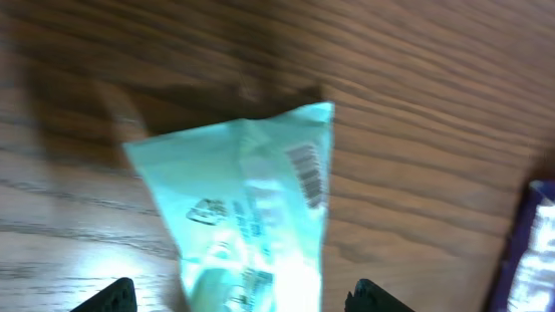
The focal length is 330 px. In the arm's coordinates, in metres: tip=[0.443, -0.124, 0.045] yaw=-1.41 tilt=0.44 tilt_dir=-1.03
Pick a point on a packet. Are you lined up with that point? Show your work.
Packet: at (235, 174)
Spot straight below the gripper: (204, 246)
Gap right in the picture ≈ 0.013 m
Gap up in the picture ≈ 0.028 m
Picture right, in the arm's axes = (cos(yaw), sin(yaw)) = (cos(-1.41), sin(-1.41)) = (0.160, -0.987)
Picture up, in the arm's axes = (-sin(yaw), cos(yaw)) = (0.987, 0.160)
Move = gap right * picture right + gap up * picture up = 0.013 * (0.160, -0.987) + 0.028 * (0.987, 0.160) = (0.030, -0.008) m
New position = tip + move = (0.443, -0.124) + (0.030, -0.008) = (0.473, -0.132) m
Distance to move = sqrt(0.030^2 + (-0.008)^2) = 0.031 m
Lined up (within 0.02 m)? 0.031 >= 0.02, so no
